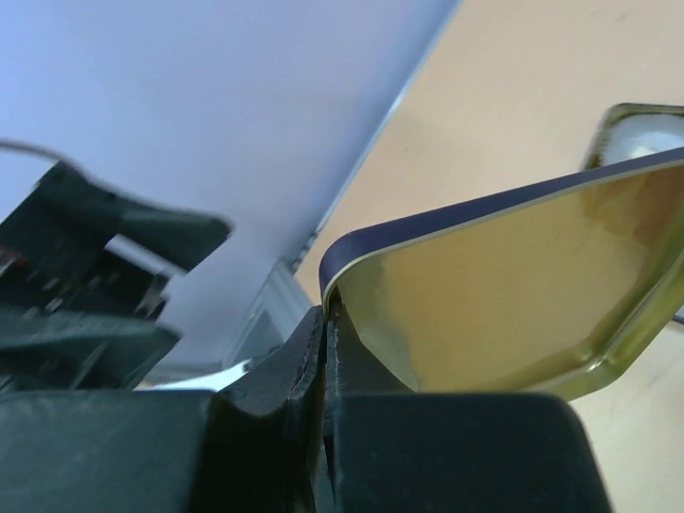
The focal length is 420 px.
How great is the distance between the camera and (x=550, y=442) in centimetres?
3.1

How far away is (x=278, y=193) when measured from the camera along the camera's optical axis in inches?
28.77

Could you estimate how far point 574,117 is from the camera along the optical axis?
1.519 feet

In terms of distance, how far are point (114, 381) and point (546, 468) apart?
23.8 centimetres

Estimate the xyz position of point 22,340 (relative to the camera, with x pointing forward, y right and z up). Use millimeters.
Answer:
(198, -153, -38)

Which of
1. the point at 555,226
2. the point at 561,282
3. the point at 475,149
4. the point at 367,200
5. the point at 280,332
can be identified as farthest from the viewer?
the point at 280,332

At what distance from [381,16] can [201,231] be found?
0.54 metres

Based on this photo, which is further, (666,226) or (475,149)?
(475,149)

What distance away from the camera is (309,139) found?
0.70 meters

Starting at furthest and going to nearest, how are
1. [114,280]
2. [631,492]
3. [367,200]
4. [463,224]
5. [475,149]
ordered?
[367,200]
[475,149]
[631,492]
[114,280]
[463,224]

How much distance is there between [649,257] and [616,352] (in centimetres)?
7.7

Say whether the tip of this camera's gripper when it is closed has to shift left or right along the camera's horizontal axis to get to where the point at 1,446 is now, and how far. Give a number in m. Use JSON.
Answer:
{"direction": "left", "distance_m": 0.021}

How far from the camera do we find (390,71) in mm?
693

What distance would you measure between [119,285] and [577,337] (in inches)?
10.29

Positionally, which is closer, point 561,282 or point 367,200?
point 561,282

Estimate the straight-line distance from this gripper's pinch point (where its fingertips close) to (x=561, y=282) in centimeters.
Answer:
10.6

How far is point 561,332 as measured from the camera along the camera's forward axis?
21.5cm

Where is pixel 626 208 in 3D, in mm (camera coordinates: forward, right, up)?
(159, 107, 19)

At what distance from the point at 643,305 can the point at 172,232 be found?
0.821ft

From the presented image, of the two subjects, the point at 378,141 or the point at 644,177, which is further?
the point at 378,141

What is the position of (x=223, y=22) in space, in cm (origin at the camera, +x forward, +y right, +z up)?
(54.1, -15.6, 30.6)

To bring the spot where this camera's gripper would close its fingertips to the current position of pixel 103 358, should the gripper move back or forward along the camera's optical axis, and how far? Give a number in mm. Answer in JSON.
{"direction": "forward", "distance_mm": 62}

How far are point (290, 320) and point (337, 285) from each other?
24.97 inches

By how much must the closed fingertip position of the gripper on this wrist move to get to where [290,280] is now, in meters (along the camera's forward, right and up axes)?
(0.632, -0.095, -0.019)

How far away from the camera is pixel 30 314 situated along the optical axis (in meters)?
0.20

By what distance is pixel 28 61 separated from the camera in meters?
0.47

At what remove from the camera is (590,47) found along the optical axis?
0.47m
